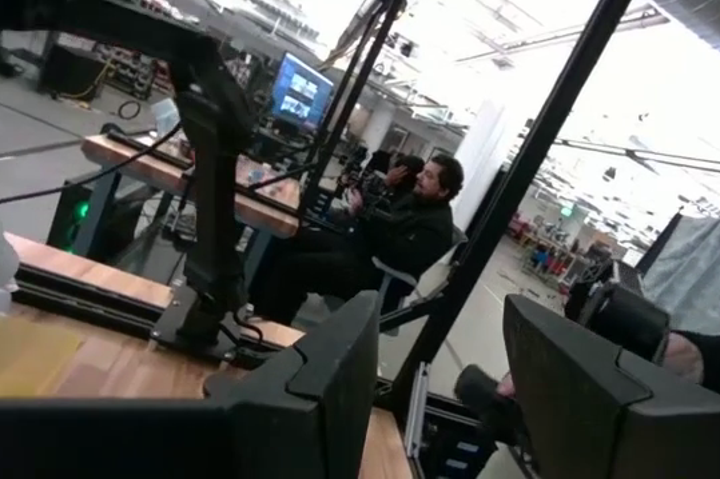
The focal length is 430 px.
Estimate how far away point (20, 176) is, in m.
2.797
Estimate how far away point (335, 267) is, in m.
2.077
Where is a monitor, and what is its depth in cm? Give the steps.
Position in the image: (301, 86)
Endpoints: (289, 121), (310, 68)
Apparent span = sqrt((310 - 289)^2 + (121 - 68)^2) = 57 px
Physical span ≈ 39.8 cm
Distance = focal length * physical span / apparent span = 430 * 39.8 / 57 = 300.2 cm
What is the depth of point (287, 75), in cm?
284.2
